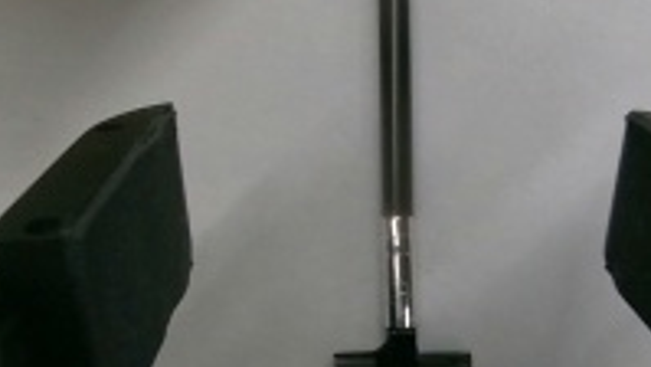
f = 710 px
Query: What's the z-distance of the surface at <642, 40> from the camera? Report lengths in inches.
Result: 5.2 in, roughly.
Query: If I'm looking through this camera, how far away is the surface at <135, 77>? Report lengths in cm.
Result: Its depth is about 13.8 cm.
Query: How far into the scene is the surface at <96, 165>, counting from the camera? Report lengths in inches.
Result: Its depth is about 3.5 in.
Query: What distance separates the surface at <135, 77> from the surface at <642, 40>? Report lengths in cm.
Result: About 9.6 cm apart.
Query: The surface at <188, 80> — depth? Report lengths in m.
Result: The depth is 0.137 m.
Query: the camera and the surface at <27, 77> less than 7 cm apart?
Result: no
